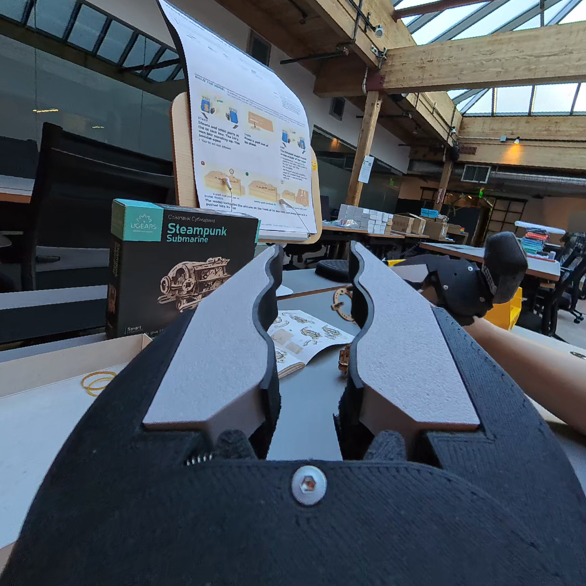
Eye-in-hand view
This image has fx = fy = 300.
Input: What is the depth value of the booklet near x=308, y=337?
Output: About 46.3 cm.
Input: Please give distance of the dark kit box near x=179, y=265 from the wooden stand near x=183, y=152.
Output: About 18.8 cm.
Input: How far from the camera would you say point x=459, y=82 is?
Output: About 366.8 cm.
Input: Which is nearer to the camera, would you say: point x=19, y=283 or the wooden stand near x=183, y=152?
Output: The wooden stand near x=183, y=152.
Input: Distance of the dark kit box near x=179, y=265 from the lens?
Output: About 40.6 cm.
